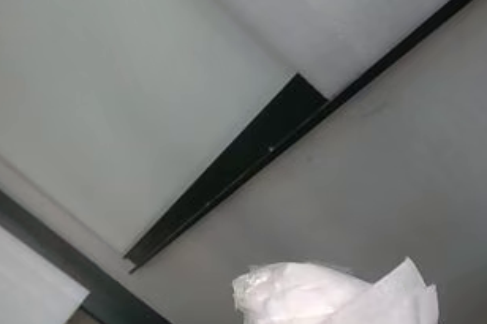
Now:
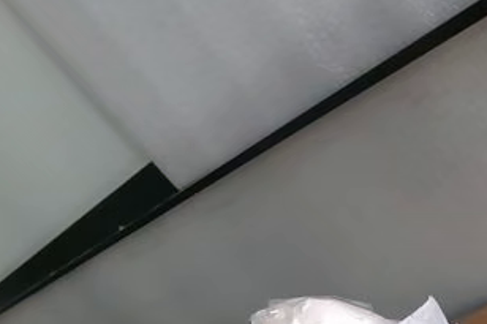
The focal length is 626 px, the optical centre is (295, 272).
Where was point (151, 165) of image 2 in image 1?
[297, 76]
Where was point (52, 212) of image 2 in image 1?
[203, 141]
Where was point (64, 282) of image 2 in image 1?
[219, 211]
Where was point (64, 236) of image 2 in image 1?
[216, 164]
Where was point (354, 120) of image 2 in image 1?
out of view
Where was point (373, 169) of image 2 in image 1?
out of view
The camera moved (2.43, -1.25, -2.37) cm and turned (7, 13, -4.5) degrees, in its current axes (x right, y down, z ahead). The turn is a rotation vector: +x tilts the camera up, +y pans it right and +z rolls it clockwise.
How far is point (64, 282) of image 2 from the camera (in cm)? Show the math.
Same point in image 1: (219, 211)
Lens distortion: small
With the camera's turn undone = (219, 211) rotated by (-7, -13, 4.5) degrees = (71, 275)
Shift in x = 71 - 64 = 7 px, too small to triangulate
Estimated depth ≈ 114.3 cm
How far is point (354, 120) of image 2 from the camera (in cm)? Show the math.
Same point in image 1: out of view, so can't triangulate
Estimated depth ≈ 54.8 cm
